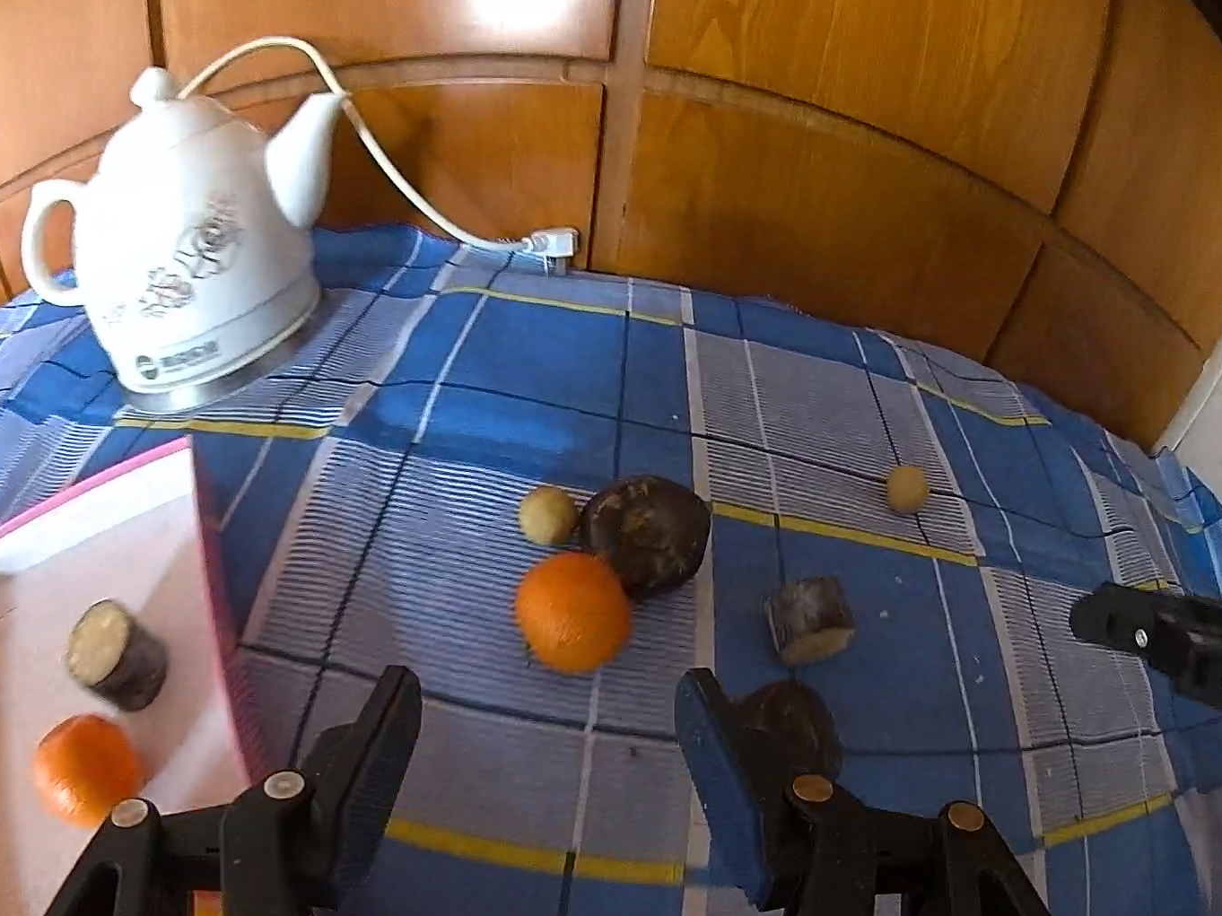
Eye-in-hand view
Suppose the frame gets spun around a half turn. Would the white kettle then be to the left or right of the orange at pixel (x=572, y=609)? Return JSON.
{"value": "right"}
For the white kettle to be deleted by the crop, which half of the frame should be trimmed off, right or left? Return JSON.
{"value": "left"}
